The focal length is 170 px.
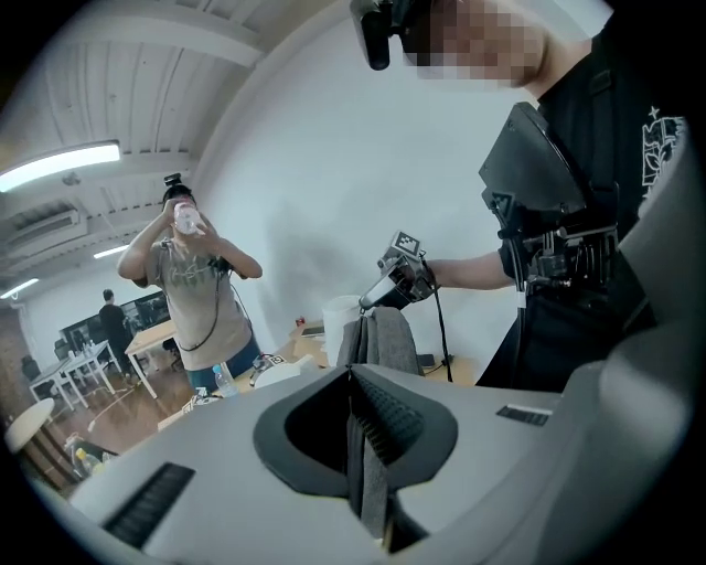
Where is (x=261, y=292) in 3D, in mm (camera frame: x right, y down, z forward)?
(-736, 130, 1306)

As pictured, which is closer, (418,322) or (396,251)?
(396,251)

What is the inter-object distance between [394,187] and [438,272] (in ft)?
1.468

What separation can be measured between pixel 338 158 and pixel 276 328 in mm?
1317

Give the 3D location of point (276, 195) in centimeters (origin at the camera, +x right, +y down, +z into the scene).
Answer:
(-46.7, -52.3, 95.4)

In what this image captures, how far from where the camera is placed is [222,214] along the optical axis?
4.542 feet

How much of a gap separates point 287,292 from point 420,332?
2.888 ft

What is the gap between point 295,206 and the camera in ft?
2.943

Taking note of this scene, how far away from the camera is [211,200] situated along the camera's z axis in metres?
1.470

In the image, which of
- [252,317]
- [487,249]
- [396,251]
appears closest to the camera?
[396,251]

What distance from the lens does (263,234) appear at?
3.630 feet

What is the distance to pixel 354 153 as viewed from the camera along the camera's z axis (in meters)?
0.654

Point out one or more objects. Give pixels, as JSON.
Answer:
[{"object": "bag", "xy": [386, 338]}, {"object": "standing person", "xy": [186, 288]}]

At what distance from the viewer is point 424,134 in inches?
19.61

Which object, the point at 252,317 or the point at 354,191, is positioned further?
the point at 252,317

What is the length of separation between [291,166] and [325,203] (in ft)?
1.169

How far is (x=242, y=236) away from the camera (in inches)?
49.73

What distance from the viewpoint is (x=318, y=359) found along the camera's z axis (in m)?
0.659
